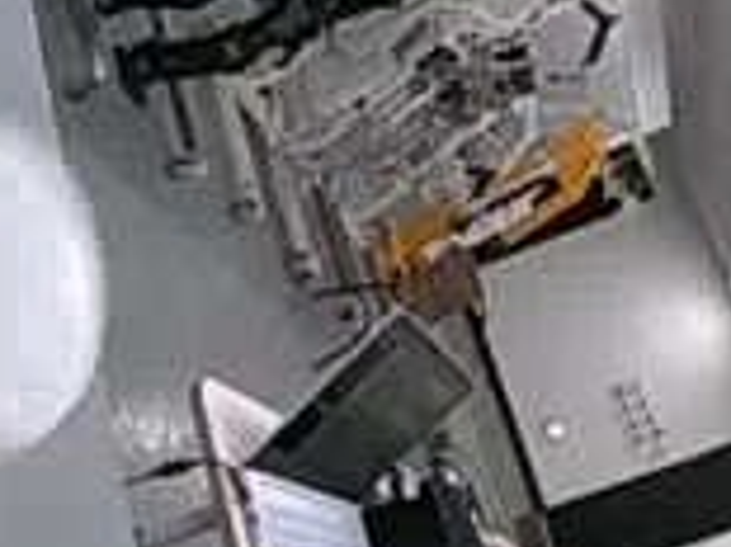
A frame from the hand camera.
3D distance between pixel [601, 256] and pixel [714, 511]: 196.7 cm
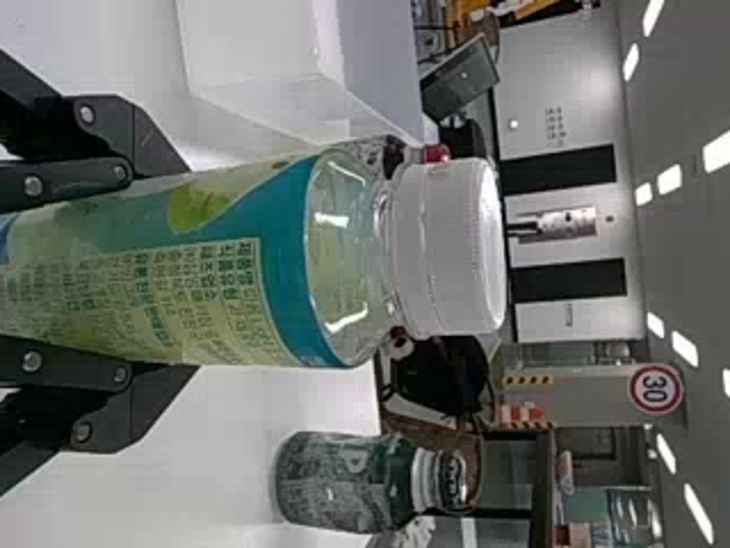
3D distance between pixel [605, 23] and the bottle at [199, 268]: 758.7 cm
